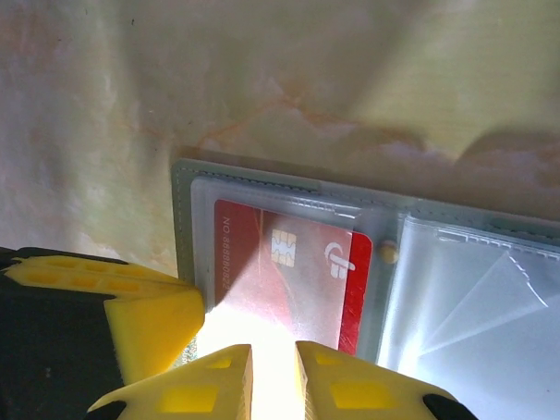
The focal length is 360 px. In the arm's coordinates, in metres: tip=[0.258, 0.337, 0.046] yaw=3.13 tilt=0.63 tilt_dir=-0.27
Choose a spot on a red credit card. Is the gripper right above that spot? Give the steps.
Red credit card: pixel (287, 269)
Spot straight below the gripper: (319, 315)
Error right in the picture: about -0.011 m
Error up in the picture: about 0.014 m
Picture right, in the arm's axes = (cos(yaw), sin(yaw)) = (cos(3.13), sin(3.13)) = (-1.000, 0.012)
Picture up, in the arm's axes = (-sin(yaw), cos(yaw)) = (-0.012, -1.000)
Move = error right * picture right + error up * picture up = -0.011 * (-1.000, 0.012) + 0.014 * (-0.012, -1.000) = (0.011, -0.014) m
Goal = tip + move = (0.258, 0.337) + (0.011, -0.014) = (0.269, 0.323) m
Distance to move = sqrt(0.011^2 + (-0.014)^2) = 0.018 m
Lined up (within 0.02 m)? 0.018 < 0.02, so yes
